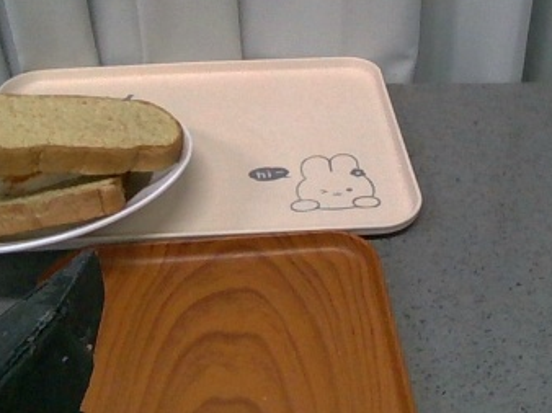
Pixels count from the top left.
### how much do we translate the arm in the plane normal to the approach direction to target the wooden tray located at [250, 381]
39 millimeters to the left and 238 millimeters down

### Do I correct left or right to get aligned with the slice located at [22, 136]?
Left

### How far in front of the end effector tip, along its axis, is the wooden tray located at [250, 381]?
164 millimeters

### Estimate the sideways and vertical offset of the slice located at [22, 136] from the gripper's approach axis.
198 millimeters to the left and 157 millimeters down

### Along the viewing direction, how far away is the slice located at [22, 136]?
434 millimeters

